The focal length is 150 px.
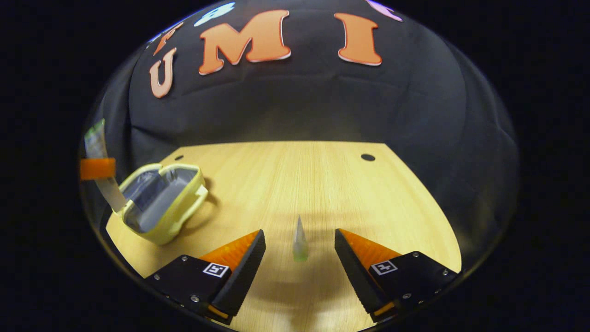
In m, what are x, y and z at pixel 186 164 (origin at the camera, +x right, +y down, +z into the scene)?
(-0.331, -0.018, 0.364)

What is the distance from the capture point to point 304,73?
404mm

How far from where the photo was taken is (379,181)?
368mm

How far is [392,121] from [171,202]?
851mm

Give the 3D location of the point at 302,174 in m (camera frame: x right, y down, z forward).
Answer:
(0.019, 0.012, 0.420)

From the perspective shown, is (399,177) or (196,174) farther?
(399,177)

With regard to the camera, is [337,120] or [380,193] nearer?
[380,193]

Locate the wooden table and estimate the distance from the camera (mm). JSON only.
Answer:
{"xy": [322, 184], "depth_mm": 374}

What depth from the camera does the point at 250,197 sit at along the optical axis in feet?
1.142

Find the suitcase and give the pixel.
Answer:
[171,216]

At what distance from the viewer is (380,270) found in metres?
0.060

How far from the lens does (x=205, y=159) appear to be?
0.527 m

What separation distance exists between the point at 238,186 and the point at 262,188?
2.91 inches

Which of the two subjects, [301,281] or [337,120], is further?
[337,120]

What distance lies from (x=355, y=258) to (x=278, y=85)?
552 mm

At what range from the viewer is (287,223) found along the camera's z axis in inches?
11.01

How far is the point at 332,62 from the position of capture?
362 millimetres

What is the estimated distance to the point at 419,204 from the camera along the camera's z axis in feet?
0.895

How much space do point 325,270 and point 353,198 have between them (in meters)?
0.199
